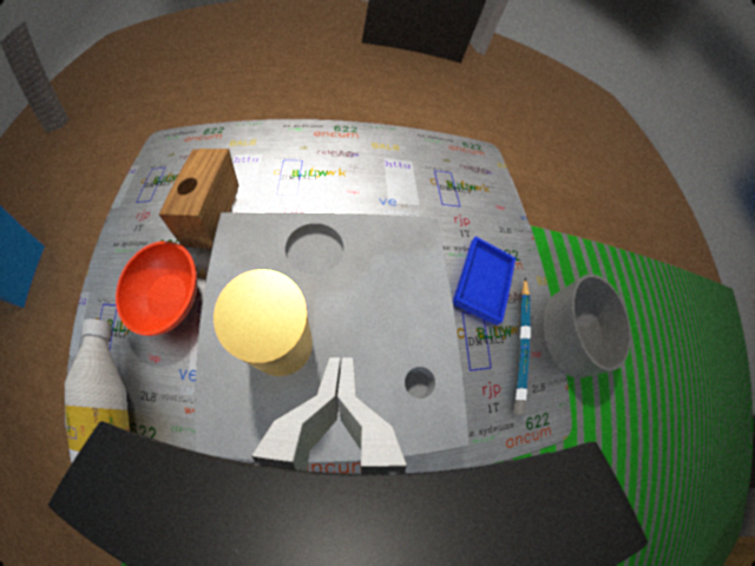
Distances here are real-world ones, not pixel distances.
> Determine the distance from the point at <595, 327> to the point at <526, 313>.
12.2 cm.
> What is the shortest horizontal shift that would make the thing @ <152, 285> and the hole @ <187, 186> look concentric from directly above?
8.8 cm.
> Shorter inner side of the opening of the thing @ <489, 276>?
4.6 cm.
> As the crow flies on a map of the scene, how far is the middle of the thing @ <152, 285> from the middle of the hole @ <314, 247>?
14.7 cm.
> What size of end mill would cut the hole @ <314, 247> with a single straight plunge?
4.8 cm.
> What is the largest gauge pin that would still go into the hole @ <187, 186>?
2.1 cm.
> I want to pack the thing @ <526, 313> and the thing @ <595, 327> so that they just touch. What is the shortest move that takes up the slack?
2.4 cm.
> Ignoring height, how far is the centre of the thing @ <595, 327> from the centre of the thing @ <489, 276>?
13.6 cm.
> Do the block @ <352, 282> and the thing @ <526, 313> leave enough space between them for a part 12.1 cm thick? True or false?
False.
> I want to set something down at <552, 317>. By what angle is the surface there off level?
89°.
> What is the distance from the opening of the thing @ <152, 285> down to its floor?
2.6 cm.
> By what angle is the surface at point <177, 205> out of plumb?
90°.
